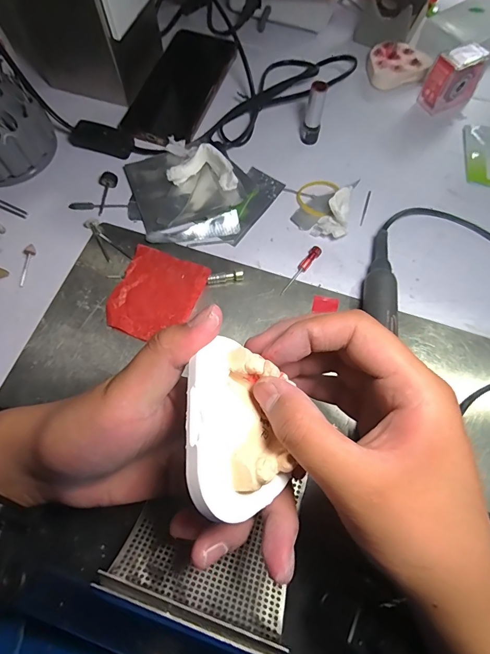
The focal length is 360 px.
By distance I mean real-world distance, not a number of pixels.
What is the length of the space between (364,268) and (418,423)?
8.10 inches

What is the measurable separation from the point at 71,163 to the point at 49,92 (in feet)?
0.373

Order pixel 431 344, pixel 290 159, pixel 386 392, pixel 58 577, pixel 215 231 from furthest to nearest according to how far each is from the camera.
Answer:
pixel 290 159 > pixel 215 231 > pixel 431 344 > pixel 58 577 > pixel 386 392

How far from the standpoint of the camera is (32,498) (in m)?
0.202

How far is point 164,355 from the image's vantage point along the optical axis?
16.6 cm

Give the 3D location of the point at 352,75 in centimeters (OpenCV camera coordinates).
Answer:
(12.5, -29.2, 42.2)

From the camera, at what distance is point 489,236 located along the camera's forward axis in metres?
0.341

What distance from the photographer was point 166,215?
0.349m

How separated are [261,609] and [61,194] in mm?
382

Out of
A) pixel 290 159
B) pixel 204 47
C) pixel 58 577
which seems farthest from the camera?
pixel 204 47

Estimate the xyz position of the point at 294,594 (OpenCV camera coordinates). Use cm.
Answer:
(3.3, 17.8, 24.2)

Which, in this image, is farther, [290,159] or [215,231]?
[290,159]

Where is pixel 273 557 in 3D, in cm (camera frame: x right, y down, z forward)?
(1.3, 10.2, 16.2)

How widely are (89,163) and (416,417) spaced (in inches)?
14.99

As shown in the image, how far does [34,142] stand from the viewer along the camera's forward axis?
35.4 cm

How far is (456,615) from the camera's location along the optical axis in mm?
145

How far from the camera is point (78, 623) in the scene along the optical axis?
9.50 inches

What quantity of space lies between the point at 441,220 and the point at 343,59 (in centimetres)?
23.5

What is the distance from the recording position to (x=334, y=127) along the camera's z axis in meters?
0.396

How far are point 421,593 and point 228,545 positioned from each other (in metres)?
0.086

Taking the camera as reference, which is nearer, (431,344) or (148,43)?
(431,344)

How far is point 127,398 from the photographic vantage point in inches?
6.61

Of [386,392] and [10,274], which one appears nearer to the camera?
[386,392]
